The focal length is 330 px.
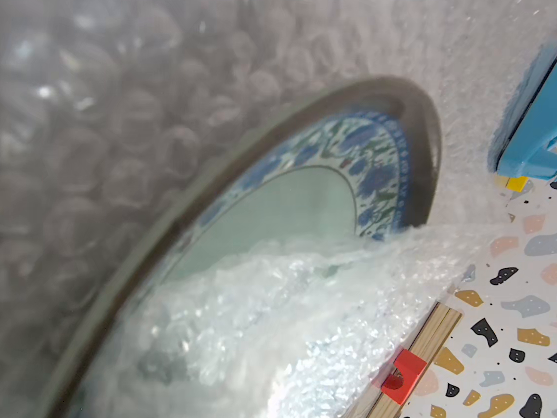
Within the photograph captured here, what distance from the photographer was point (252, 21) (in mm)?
62

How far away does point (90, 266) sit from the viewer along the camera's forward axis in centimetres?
5.3

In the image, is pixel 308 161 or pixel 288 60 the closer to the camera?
pixel 288 60

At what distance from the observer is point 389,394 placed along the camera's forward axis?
502mm

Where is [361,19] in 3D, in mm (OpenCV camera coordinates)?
(19, -43, 90)

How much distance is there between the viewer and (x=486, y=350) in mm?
697

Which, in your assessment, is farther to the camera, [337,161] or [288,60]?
[337,161]

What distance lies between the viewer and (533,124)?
0.349m

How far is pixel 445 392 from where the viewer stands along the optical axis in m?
0.715

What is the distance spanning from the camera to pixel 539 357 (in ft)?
2.190

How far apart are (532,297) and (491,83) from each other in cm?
59.6

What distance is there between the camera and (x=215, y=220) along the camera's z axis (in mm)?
76

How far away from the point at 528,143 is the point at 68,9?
38.9 cm

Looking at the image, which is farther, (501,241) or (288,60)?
(501,241)

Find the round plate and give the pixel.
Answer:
[292,209]

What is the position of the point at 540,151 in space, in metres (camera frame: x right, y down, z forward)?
(0.216, -0.045, 0.352)

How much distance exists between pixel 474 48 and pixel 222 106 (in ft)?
0.461

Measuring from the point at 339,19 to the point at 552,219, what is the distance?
2.424ft
